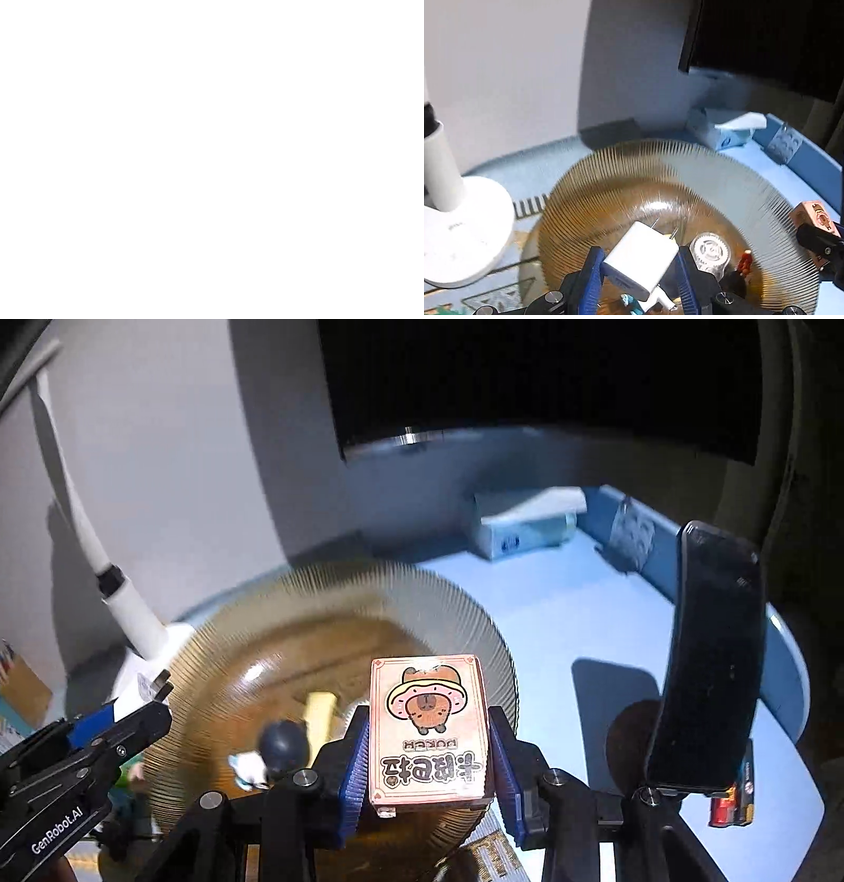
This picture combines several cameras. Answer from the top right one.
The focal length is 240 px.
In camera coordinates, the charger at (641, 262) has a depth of 10.7cm.
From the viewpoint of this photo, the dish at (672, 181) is 31.8cm away.
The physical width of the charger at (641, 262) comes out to 2.6cm.
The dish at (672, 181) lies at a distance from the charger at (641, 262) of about 22.1cm.
